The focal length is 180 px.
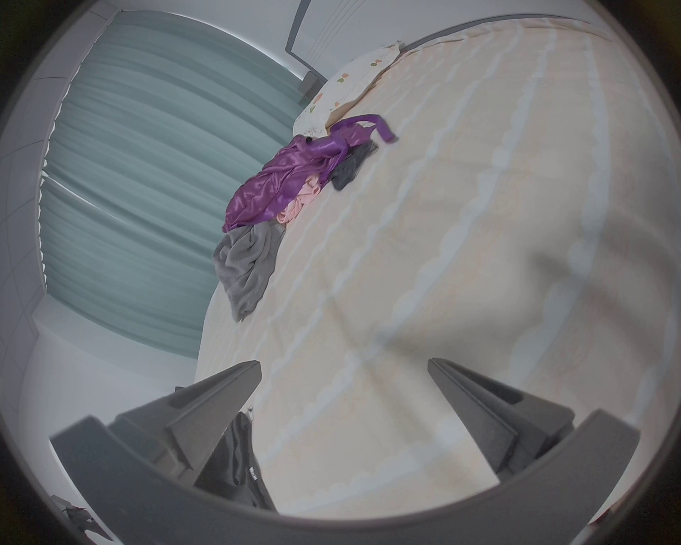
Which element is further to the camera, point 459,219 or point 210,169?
point 210,169

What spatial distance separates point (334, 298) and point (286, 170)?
0.297m

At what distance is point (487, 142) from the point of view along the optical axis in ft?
0.360

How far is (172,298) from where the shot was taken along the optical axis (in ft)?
4.805

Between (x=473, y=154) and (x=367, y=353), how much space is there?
0.620 feet

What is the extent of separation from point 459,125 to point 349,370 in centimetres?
25.9

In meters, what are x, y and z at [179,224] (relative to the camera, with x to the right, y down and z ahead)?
(-1.342, -0.406, 1.199)

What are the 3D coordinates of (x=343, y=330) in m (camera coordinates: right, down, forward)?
(0.003, 0.051, 0.158)

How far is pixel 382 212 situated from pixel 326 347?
144 mm

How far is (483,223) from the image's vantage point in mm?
101

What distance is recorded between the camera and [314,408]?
0.478 ft

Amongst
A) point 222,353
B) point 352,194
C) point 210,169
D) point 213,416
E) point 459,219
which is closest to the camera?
point 213,416

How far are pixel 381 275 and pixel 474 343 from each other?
87 millimetres

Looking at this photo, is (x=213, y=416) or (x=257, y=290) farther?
(x=257, y=290)

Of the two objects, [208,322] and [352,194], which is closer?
[352,194]

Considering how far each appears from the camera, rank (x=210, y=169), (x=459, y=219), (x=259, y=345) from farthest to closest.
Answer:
(x=210, y=169) > (x=259, y=345) > (x=459, y=219)

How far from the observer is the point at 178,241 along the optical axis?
4.147 feet

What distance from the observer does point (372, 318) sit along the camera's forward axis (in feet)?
0.462

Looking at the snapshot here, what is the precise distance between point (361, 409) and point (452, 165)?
21.3 centimetres

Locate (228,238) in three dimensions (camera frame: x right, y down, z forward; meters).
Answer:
(-0.235, -0.073, 0.348)

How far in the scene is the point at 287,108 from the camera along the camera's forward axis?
3.578 feet

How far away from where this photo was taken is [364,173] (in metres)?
0.235

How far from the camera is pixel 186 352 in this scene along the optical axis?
188.2 cm
